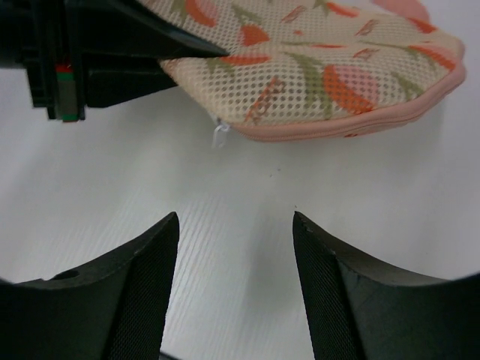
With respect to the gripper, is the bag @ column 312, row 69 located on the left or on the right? right
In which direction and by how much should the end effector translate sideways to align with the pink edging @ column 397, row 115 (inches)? 3.1 to the right
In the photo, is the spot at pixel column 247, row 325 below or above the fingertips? below
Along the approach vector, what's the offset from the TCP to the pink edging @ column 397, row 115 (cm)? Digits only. 3.3
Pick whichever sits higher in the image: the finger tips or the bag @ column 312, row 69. the bag @ column 312, row 69
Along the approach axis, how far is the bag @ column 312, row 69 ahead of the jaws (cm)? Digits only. 5.2
